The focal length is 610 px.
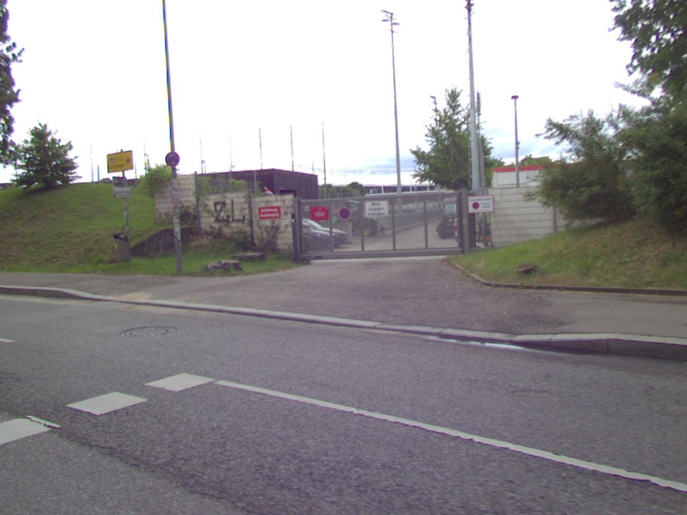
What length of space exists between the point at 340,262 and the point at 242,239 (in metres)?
3.76

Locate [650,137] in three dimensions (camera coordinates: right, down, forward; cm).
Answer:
(517, -198, 1032)

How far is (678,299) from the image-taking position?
27.6 feet

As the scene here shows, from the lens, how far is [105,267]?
61.2 ft

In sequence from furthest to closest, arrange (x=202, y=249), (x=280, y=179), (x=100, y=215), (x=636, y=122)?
(x=280, y=179)
(x=100, y=215)
(x=202, y=249)
(x=636, y=122)

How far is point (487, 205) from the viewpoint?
59.9ft

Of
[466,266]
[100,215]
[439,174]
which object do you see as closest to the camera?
[466,266]

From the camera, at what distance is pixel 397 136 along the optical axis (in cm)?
5212

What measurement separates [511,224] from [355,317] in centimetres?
1043

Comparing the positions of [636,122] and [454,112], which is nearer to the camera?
[636,122]

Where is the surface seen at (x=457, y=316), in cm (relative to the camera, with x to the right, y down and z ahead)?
(159, 79, 864)

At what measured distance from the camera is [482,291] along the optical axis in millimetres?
10381

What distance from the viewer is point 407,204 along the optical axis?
62.0 feet

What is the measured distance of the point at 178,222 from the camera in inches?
878

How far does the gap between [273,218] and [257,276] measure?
5.81 metres

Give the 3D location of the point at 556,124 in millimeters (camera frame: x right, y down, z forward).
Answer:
(4467, -2723, 12784)

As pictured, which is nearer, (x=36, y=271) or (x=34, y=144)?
(x=36, y=271)

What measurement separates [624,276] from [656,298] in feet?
4.09

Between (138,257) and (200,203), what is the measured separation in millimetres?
2947

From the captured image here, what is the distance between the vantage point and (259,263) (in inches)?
680

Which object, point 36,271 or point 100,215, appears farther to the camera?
point 100,215

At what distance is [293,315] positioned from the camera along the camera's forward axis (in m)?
9.56

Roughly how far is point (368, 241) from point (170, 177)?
8.06 m
